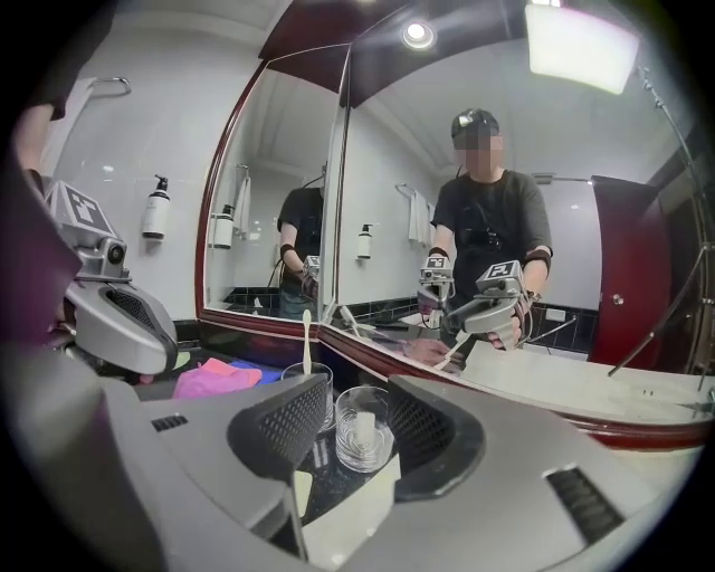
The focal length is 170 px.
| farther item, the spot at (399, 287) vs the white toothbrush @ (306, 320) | the spot at (399, 287) |
